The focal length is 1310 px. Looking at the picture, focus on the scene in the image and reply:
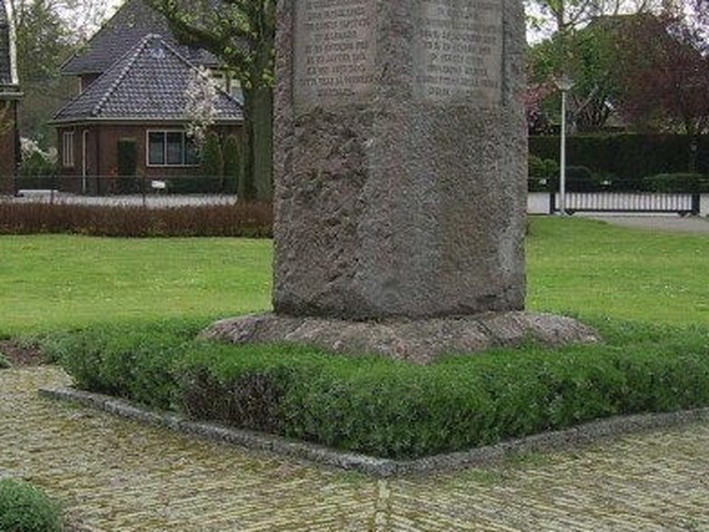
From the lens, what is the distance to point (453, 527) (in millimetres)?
6061

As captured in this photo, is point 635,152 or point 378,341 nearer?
point 378,341

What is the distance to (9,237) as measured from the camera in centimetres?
2981

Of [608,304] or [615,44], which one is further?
[615,44]

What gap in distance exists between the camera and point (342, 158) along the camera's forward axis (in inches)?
337

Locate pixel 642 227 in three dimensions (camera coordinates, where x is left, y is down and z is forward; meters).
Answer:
(-7.44, -1.01, 34.00)

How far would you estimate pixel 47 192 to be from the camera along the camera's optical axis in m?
46.1

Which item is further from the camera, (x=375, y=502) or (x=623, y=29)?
(x=623, y=29)

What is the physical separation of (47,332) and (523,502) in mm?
7896

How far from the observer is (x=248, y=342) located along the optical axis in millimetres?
8875

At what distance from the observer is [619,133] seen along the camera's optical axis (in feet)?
195

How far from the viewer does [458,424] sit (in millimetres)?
7322

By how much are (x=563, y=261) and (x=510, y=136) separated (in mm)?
14688

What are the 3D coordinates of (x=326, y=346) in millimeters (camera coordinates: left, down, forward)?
(180, 511, 8330)

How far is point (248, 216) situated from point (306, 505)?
79.4ft

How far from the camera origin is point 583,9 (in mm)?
52940

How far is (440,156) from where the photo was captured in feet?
28.2

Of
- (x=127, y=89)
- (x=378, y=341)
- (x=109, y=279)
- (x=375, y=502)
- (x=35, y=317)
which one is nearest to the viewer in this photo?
(x=375, y=502)

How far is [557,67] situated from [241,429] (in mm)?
31498

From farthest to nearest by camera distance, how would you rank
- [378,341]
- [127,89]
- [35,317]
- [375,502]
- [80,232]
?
[127,89] > [80,232] > [35,317] > [378,341] > [375,502]

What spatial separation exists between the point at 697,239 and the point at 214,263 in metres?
11.5

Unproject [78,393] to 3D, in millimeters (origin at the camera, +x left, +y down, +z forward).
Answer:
(2009, 928, 9480)

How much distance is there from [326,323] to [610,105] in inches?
2465
